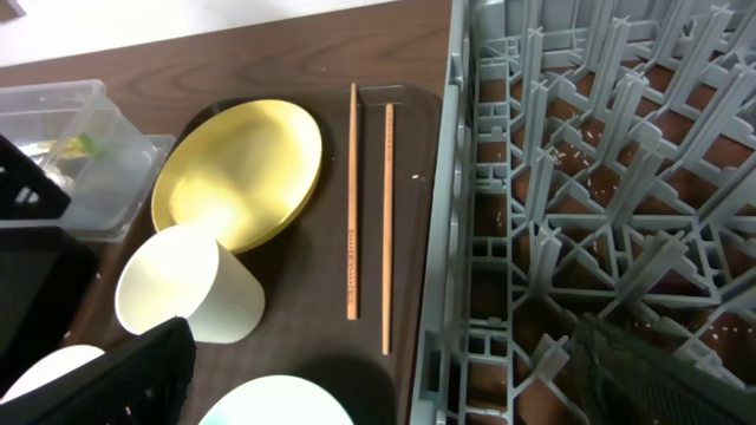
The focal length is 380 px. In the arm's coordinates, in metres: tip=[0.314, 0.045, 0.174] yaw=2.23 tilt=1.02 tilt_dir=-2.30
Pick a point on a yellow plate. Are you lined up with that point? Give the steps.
Yellow plate: at (238, 178)
Where the gripper would land if lowered straight down: (430, 395)
Gap right in the image ≈ -0.197 m
Gap up in the image ≈ 0.217 m
Image right, in the arm's axes = (cos(yaw), sin(yaw)) = (cos(2.23), sin(2.23)) = (-0.612, 0.790)
Image up, in the arm's axes = (-sin(yaw), cos(yaw)) = (-0.790, -0.612)
Move = gap right · image right + gap up · image up = -0.197 · (-0.612, 0.790) + 0.217 · (-0.790, -0.612) = (-0.051, -0.288) m
Goal = tip + move = (0.314, 0.045) + (-0.051, -0.288) = (0.263, -0.243) m
Distance to move = √((-0.051)² + (-0.288)²) = 0.292 m
Lined up (within 0.02 m)? 0.292 ≥ 0.02, so no
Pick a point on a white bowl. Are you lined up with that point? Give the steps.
White bowl: at (279, 399)
Where the gripper would land if lowered straight down: (430, 395)
Gap right in the image ≈ -0.101 m
Gap up in the image ≈ 0.006 m
Image right, in the arm's axes = (cos(yaw), sin(yaw)) = (cos(2.23), sin(2.23)) = (-0.612, 0.790)
Image up, in the arm's axes = (-sin(yaw), cos(yaw)) = (-0.790, -0.612)
Move = gap right · image right + gap up · image up = -0.101 · (-0.612, 0.790) + 0.006 · (-0.790, -0.612) = (0.057, -0.083) m
Goal = tip + move = (0.314, 0.045) + (0.057, -0.083) = (0.371, -0.038) m
Distance to move = √(0.057² + (-0.083)²) = 0.101 m
Lined up (within 0.02 m)? 0.101 ≥ 0.02, so no
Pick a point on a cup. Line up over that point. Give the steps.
Cup: at (184, 279)
Where the gripper would land if lowered straight down: (430, 395)
Gap right in the image ≈ -0.173 m
Gap up in the image ≈ 0.082 m
Image right, in the arm's axes = (cos(yaw), sin(yaw)) = (cos(2.23), sin(2.23)) = (-0.612, 0.790)
Image up, in the arm's axes = (-sin(yaw), cos(yaw)) = (-0.790, -0.612)
Move = gap right · image right + gap up · image up = -0.173 · (-0.612, 0.790) + 0.082 · (-0.790, -0.612) = (0.041, -0.187) m
Goal = tip + move = (0.314, 0.045) + (0.041, -0.187) = (0.355, -0.142) m
Distance to move = √(0.041² + (-0.187)²) = 0.191 m
Lined up before moving (within 0.02 m)? 0.191 ≥ 0.02, so no
